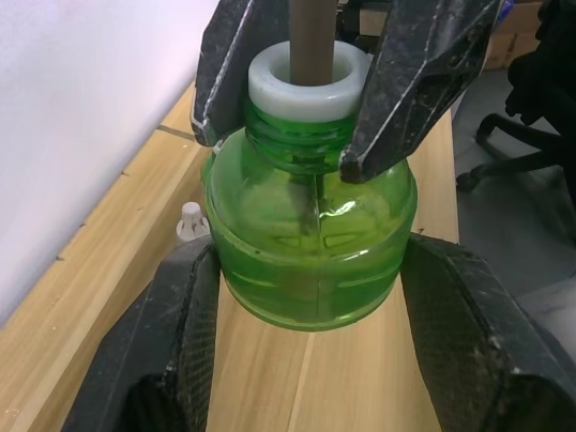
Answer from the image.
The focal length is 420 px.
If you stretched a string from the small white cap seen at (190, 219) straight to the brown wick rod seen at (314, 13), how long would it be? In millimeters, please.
About 261 mm apart.
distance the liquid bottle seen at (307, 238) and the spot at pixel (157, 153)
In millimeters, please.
Estimated: 347 mm.
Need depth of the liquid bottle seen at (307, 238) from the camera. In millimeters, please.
Its depth is about 75 mm.
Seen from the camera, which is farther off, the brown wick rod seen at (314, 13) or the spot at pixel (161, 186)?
The spot at pixel (161, 186).
